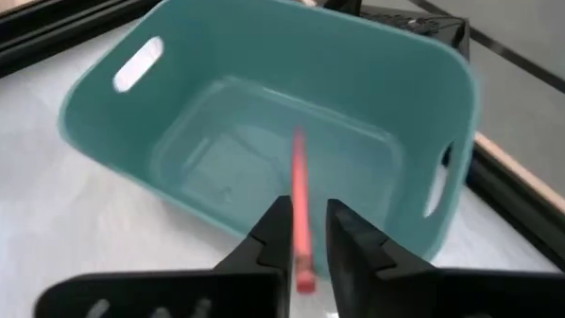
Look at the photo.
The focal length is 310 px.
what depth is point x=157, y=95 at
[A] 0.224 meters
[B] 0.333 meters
[A]
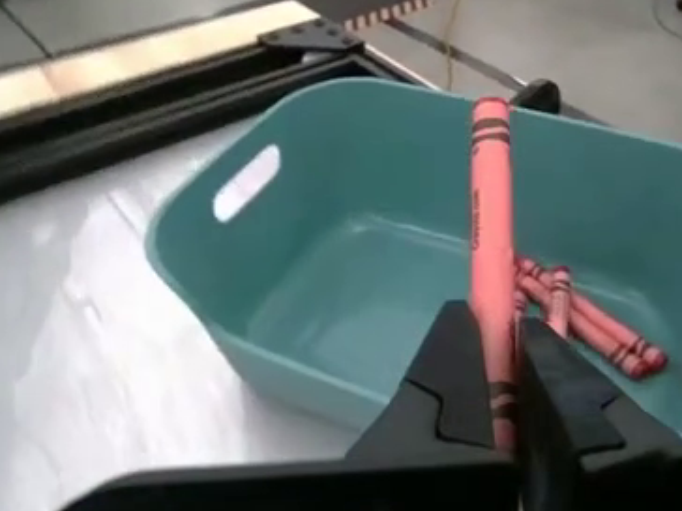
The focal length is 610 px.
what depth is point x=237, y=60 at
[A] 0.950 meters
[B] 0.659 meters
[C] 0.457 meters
[C]
